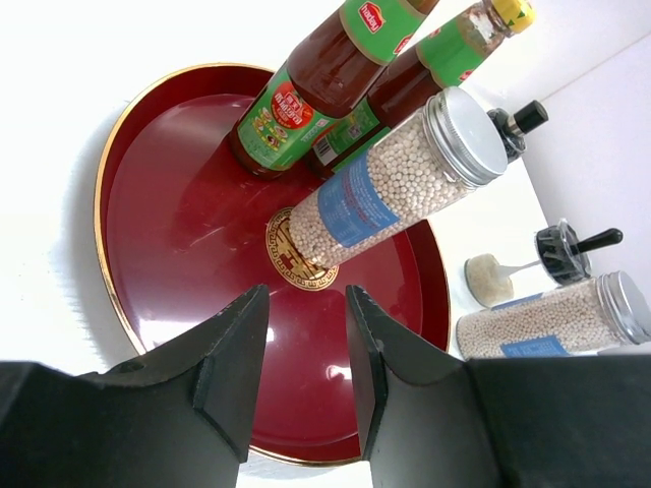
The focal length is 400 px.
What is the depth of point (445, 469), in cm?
4.5
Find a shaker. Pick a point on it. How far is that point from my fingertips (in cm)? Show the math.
Where the fingertips would meet: pixel (305, 294), depth ≈ 14.9 cm
Shaker: pixel (398, 183), depth ≈ 22.8 cm
Forward = object depth - fingertip depth = 22.8 - 14.9 = 7.9 cm
Right of the fingertips ≈ 5.1 cm
Down from the fingertips ≈ -5.5 cm
Total distance = √(forward² + right² + down²) = √(7.9² + 5.1² + (-5.5)²) = 10.9 cm
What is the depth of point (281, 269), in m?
0.289
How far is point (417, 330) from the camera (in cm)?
35.7
